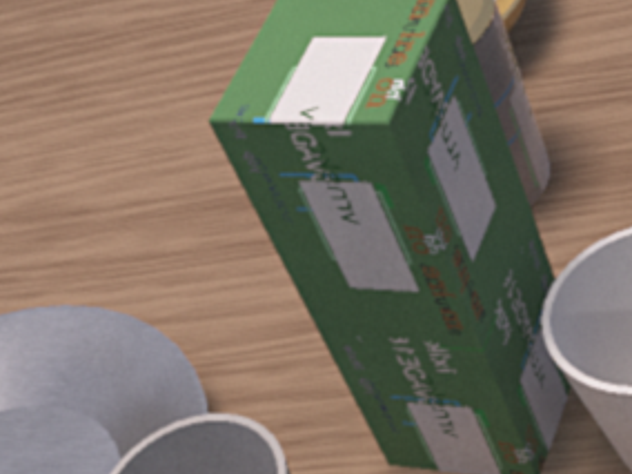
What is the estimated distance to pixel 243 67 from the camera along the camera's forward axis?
59.0cm

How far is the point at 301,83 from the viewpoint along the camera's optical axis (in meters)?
0.57

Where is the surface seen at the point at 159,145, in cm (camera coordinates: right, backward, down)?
(-8.5, -92.2, -4.9)

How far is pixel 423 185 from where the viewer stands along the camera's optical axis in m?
0.57

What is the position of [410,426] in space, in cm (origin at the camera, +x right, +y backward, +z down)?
(3.8, -67.7, 7.7)

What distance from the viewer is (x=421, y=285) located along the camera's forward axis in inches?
23.71

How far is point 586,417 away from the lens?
68.9 centimetres

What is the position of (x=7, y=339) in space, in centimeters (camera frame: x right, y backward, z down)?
(-15.0, -82.6, 5.0)

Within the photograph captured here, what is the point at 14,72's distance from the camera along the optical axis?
3.351 feet

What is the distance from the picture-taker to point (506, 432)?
655 millimetres

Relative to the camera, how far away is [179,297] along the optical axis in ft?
2.72

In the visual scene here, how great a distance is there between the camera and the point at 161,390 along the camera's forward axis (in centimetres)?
76.6
